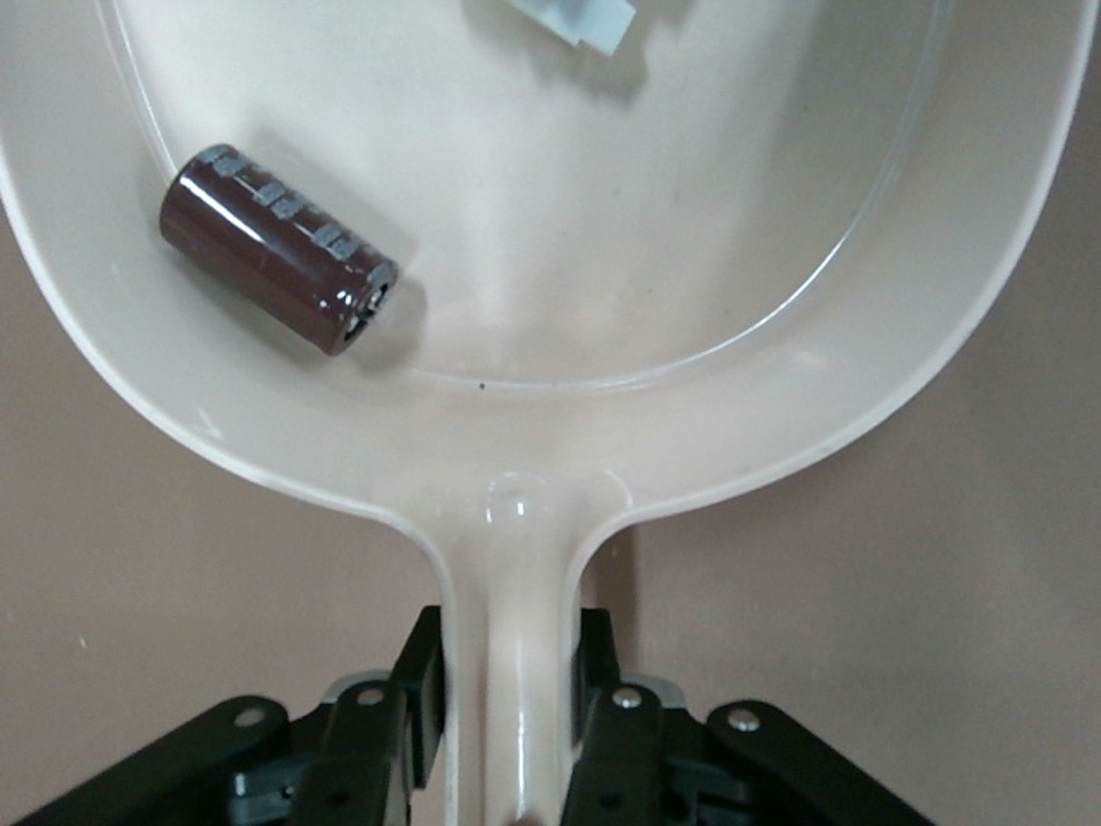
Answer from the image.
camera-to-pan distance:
173 mm
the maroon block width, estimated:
28 mm
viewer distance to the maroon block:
158 mm
